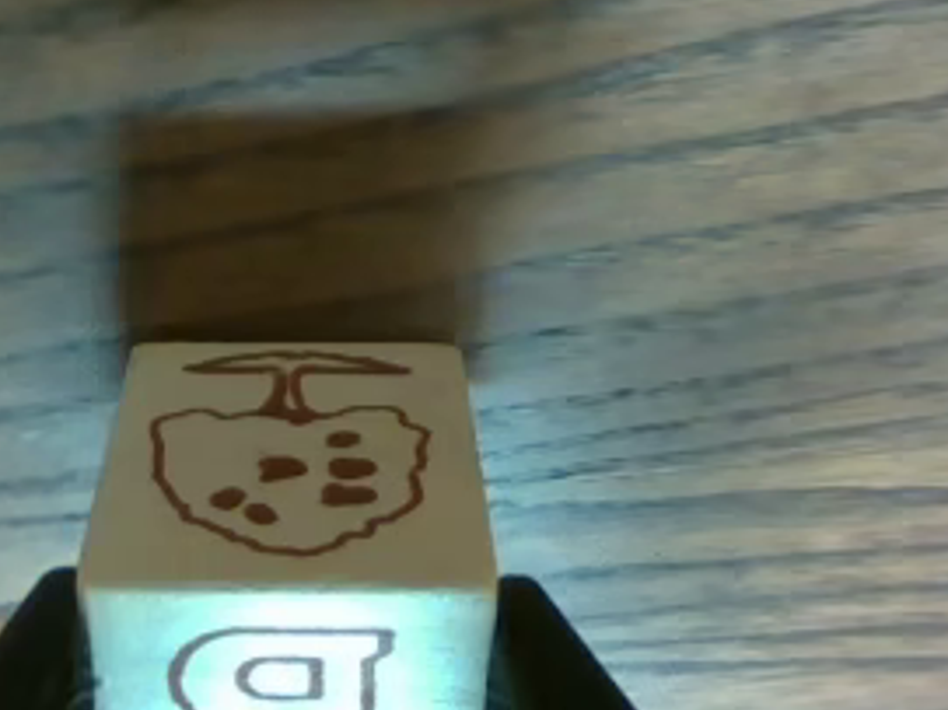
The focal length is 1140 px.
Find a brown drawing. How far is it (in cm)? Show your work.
Position in the image: (285, 473)
Opposite edges: (155, 452), (425, 452)
Apparent span = 425 − 155 = 270 px
Real span ≈ 2.2 cm
Depth = focal length × real span ÷ apparent span = 1140 × 2.2 ÷ 270 = 9.3 cm
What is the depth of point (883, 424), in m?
0.112
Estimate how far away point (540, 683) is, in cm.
7.3
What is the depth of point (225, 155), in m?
0.097
